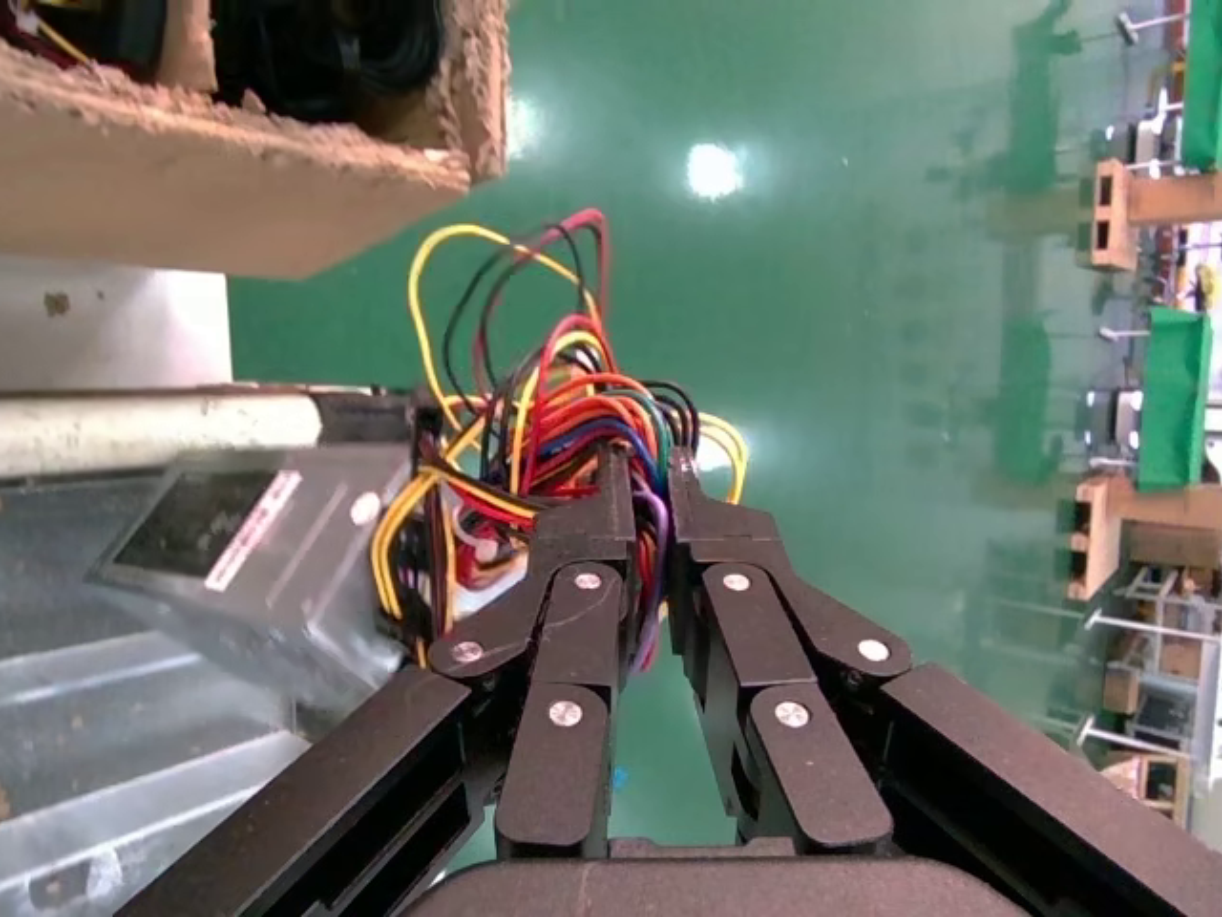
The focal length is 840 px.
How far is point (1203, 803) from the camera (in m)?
5.558
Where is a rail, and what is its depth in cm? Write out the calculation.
Pixel: (25, 440)
Opposite edges: (47, 396), (50, 474)
Span in the image = √((50 - 47)² + (474 - 396)²) = 78 px
True span ≈ 3.0 cm
Depth = focal length × true span / span in the image = 840 × 3.0 / 78 = 32.3 cm
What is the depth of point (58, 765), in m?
0.383
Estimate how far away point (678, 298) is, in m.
2.141
